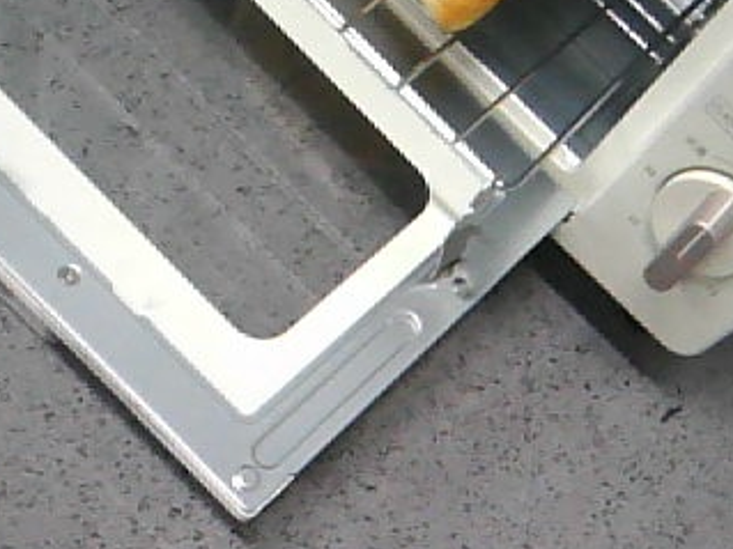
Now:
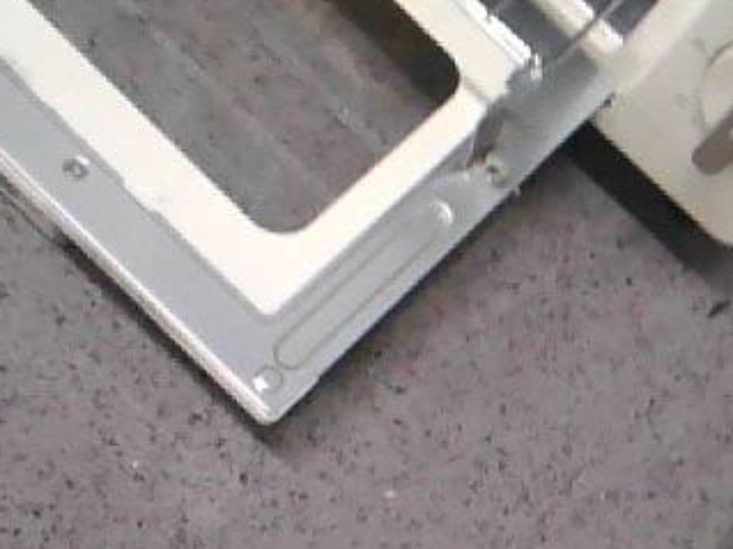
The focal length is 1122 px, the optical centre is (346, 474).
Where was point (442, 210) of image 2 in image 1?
[411, 318]
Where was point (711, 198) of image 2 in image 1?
[661, 312]
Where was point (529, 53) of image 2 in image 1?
[493, 177]
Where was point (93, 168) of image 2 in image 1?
[85, 275]
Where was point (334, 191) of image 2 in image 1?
[311, 298]
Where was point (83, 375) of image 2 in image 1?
[70, 469]
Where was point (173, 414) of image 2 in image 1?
[154, 508]
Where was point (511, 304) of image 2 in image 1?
[476, 406]
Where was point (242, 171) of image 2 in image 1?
[225, 276]
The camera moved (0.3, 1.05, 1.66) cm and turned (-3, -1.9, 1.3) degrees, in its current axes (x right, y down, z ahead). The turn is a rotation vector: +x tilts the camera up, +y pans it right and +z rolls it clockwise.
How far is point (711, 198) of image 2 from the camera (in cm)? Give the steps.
Match in image 1: (661, 312)
Lens distortion: small
With the camera's turn undone = (661, 312) rotated by (3, 1.9, -1.3) degrees = (700, 242)
Shift in y = 242 - 198 = 44 px
Pixels from centre = 242 - 474 = -232 px
Depth = (focal length · move down - pixels from centre · move ahead) / shift = (1122 · 1.05 - (-232) · 1.66) / 44 = (1178.1 - (-385.12)) / 44 = 1563.22 / 44 = 35.5 cm
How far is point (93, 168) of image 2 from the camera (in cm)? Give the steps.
Match in image 1: (85, 275)
Lens distortion: small
With the camera's turn undone = (85, 275) rotated by (3, 1.9, -1.3) degrees = (116, 221)
Shift in y = 221 - 168 = 53 px
Pixels from centre = 221 - 474 = -253 px
Depth = (focal length · move down - pixels from centre · move ahead) / shift = (1122 · 1.05 - (-253) · 1.66) / 53 = (1178.1 - (-419.98)) / 53 = 1598.08 / 53 = 30.2 cm
